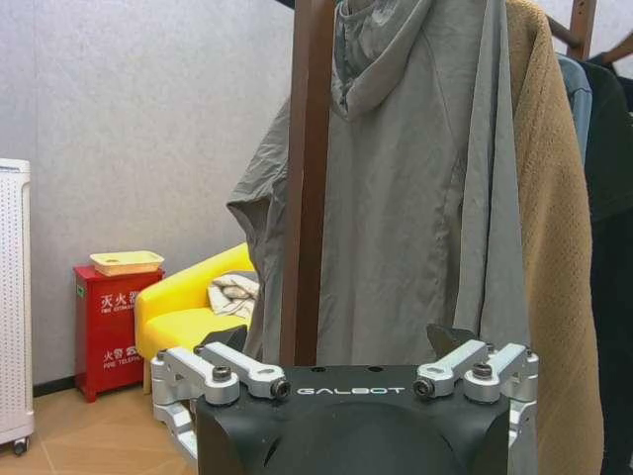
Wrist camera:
<question>What's the camera depth reading for the grey hoodie at (x=415, y=198)?</question>
<answer>roughly 0.43 m</answer>
<question>Let me know how far beyond pixel (x=443, y=179) pixel (x=58, y=444) sits along the viewing direction.</question>
<answer>roughly 1.10 m</answer>
<question>Tell me the distance from the camera to pixel (x=48, y=36).</question>
<answer>roughly 1.66 m</answer>
<question>i need the depth for pixel (x=185, y=44)</question>
<answer>roughly 2.07 m</answer>
<question>What's the 3D distance the grey hoodie at (x=415, y=198) to pixel (x=185, y=44)?</question>
<answer>roughly 2.10 m</answer>
